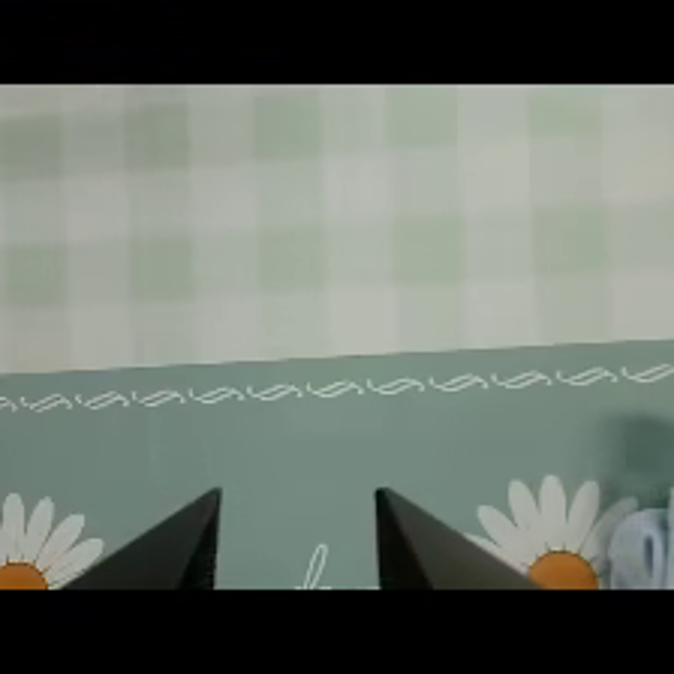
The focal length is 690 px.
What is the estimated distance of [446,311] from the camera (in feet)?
1.336

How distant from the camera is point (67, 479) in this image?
428 millimetres

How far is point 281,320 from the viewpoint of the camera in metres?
0.419

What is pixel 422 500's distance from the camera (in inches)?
15.82

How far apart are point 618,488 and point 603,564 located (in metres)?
0.043

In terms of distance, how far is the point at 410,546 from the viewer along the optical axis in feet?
0.522

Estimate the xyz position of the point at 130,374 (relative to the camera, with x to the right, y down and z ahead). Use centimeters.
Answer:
(-10.0, 0.0, 42.8)

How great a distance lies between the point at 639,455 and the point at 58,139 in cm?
39.9

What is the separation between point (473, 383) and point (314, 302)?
4.16 inches

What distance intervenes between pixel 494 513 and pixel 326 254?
0.181 metres

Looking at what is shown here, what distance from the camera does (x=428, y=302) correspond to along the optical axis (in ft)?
1.341

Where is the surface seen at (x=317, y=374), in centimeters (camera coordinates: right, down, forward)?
(1.5, 0.0, 41.4)

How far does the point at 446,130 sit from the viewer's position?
41.2 centimetres

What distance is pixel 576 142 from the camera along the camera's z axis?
0.403m

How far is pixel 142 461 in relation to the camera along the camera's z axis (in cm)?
42.4

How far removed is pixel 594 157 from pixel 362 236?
0.459ft

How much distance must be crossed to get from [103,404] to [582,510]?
0.949 feet

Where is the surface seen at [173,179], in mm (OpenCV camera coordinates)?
(-75, -122, 431)
